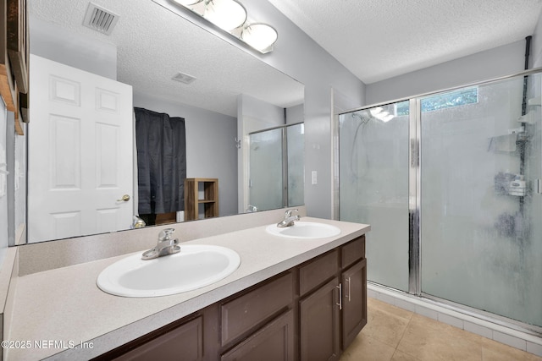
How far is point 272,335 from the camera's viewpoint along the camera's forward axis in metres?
0.83

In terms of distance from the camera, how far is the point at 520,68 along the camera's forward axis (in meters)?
2.05

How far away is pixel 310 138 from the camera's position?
196 centimetres

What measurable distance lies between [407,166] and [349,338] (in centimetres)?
148

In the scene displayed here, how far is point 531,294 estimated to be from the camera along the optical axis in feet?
5.11

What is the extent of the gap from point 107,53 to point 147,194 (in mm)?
608

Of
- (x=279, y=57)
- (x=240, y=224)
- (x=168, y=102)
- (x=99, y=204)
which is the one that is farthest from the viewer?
(x=279, y=57)

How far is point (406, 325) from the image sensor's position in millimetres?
1715

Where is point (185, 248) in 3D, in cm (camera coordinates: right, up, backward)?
(-37, -30, -98)

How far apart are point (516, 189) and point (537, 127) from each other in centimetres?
44

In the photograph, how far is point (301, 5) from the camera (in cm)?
163

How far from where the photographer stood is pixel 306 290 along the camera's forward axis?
1.01 metres

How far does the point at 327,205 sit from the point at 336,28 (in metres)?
1.53

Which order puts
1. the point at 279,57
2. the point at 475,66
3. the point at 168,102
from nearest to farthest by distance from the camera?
1. the point at 168,102
2. the point at 279,57
3. the point at 475,66

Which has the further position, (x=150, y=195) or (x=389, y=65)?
(x=389, y=65)

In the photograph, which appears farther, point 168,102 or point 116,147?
point 168,102

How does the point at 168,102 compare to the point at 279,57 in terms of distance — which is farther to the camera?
the point at 279,57

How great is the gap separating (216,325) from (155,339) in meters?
0.18

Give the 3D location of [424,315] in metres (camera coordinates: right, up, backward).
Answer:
(1.23, -1.09, -1.82)

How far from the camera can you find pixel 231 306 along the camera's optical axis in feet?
2.28

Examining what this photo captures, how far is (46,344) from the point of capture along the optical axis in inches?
16.7

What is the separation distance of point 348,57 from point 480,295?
2362mm

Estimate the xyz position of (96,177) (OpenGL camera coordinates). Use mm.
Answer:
(-689, 13, -895)
